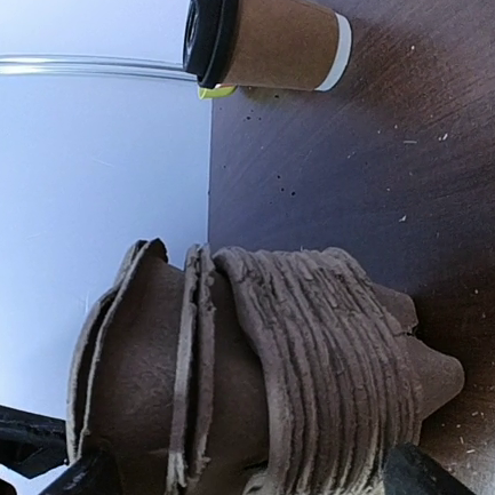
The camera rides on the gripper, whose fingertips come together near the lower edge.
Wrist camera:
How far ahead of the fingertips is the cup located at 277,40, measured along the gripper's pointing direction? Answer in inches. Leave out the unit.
7.3
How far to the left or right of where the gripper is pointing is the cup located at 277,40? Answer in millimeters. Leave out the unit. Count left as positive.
-18
